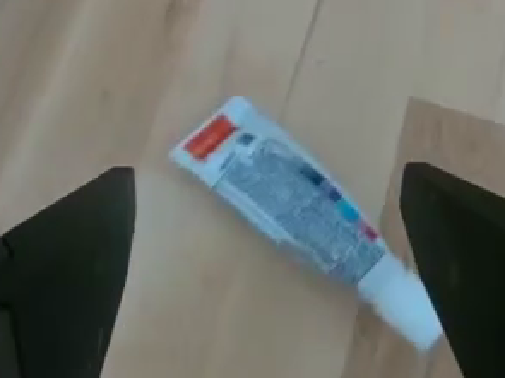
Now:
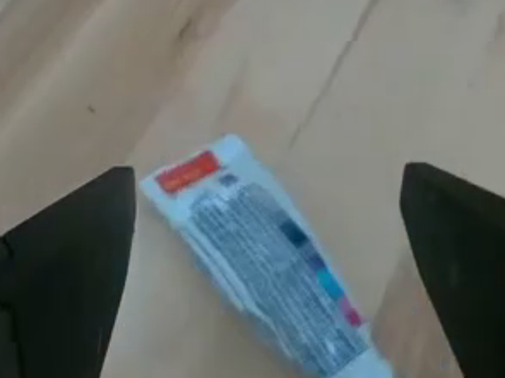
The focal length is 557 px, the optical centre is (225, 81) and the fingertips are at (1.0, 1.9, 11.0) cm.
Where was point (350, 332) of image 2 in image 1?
[370, 244]
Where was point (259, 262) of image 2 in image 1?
[286, 202]
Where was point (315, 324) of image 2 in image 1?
[342, 243]
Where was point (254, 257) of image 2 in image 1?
[281, 198]
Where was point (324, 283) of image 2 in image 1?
[343, 210]
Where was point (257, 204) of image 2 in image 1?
[276, 155]
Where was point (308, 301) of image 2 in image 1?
[334, 227]
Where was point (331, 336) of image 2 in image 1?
[356, 250]
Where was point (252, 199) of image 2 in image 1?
[271, 152]
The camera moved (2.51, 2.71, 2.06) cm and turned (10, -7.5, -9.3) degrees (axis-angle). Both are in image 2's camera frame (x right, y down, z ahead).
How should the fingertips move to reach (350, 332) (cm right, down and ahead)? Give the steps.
Same point in image 1: (370, 244)
Lens distortion: small
Corrected for the turn = (370, 244) rotated by (-10, 7.5, 9.3) degrees = (425, 397)
Disparity in x = 425 - 350 = 75 px
Pixels from centre = 425 - 225 = 200 px
Depth = (focal length × move right - pixels from centre × move ahead) / disparity = (557 × 2.51 - 200 × 2.06) / 75 = (1398.07 - 412) / 75 = 986.07 / 75 = 13.1 cm
Right of the camera = (x - centre x) × depth / focal length = (350 - 225) × 13.1 / 557 = 2.9 cm
Down from the camera = (y - centre y) × depth / focal length = (332 - 81) × 13.1 / 557 = 5.9 cm
Offset = (right, down, depth) - fingertips = (2.9, 5.9, 13.1) - (1.0, 1.9, 11.0) = (1.9, 4.0, 2.1) cm
Would the fingertips close on that exact spot? no
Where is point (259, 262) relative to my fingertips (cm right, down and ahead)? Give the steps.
Same point in image 1: (286, 202)
Lens distortion: small
Corrected for the turn = (286, 202) rotated by (-10, 7.5, 9.3) degrees = (336, 328)
Disparity in x = 336 - 259 = 77 px
Pixels from centre = 336 - 225 = 111 px
Depth = (focal length × move right - pixels from centre × move ahead) / disparity = (557 × 2.51 - 111 × 2.06) / 77 = (1398.07 - 228.66) / 77 = 1169.41 / 77 = 15.2 cm
Right of the camera = (x - centre x) × depth / focal length = (259 - 225) × 15.2 / 557 = 0.9 cm
Down from the camera = (y - centre y) × depth / focal length = (262 - 81) × 15.2 / 557 = 4.9 cm
Offset = (right, down, depth) - fingertips = (0.9, 4.9, 15.2) - (1.0, 1.9, 11.0) = (-0.1, 3.0, 4.2) cm
Would the fingertips close on that exact spot? no
